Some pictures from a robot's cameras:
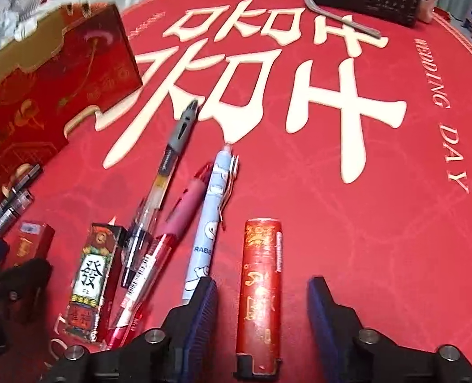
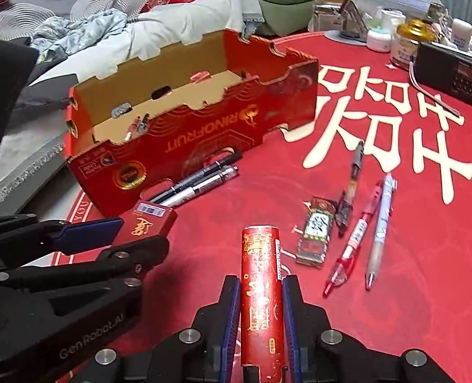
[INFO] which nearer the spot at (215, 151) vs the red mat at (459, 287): red mat at (459, 287)
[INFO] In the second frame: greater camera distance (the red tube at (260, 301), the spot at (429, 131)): spot at (429, 131)
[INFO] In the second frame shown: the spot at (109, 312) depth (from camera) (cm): 8.2
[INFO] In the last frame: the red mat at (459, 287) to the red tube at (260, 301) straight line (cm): 19.8
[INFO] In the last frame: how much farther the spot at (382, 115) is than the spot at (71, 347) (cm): 28.6
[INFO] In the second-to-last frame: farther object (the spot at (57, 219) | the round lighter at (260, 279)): spot at (57, 219)
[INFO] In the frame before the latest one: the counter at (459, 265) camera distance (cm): 11.3
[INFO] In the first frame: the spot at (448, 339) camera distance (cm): 9.3
